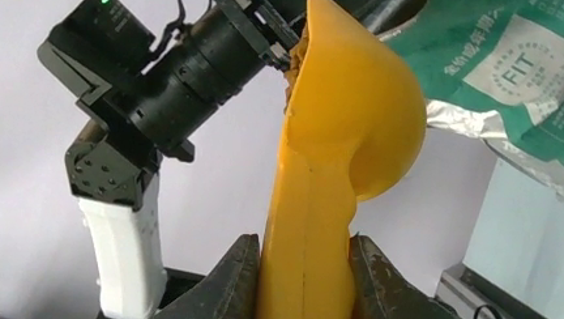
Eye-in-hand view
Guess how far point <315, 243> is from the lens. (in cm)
12 centimetres
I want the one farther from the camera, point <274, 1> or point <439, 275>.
Point <439, 275>
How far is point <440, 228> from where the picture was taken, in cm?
90 centimetres
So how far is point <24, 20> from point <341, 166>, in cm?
80 centimetres
